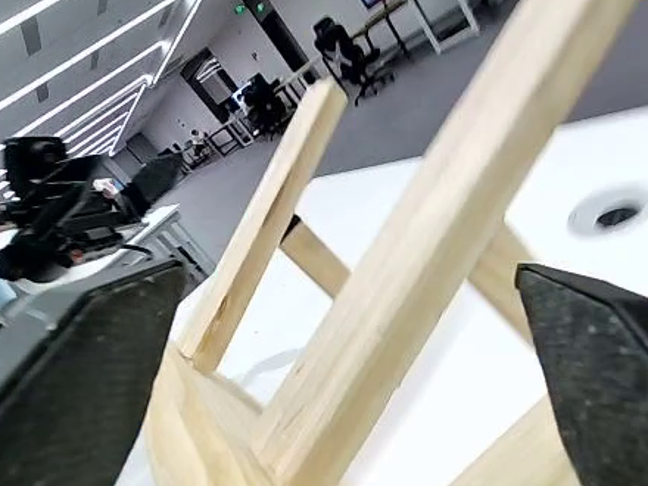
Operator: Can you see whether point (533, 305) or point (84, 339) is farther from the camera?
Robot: Point (533, 305)
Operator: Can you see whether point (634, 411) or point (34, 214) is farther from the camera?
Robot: Point (34, 214)
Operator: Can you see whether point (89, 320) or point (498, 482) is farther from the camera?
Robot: Point (498, 482)
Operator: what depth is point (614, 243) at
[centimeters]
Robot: About 29.1cm
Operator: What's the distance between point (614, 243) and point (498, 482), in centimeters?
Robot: About 18.4cm
